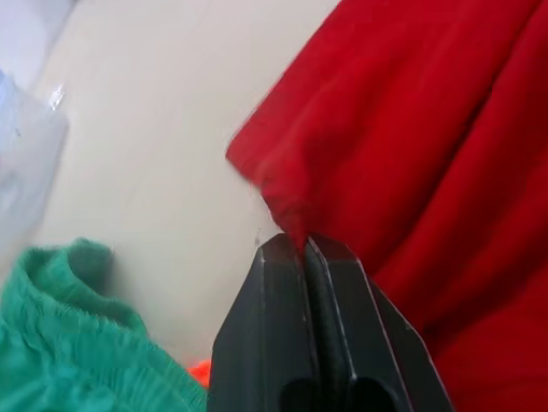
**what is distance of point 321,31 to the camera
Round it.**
~17 cm

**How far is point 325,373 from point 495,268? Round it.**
~5 cm

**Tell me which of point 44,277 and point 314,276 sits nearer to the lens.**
point 314,276

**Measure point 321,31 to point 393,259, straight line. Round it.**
~11 cm

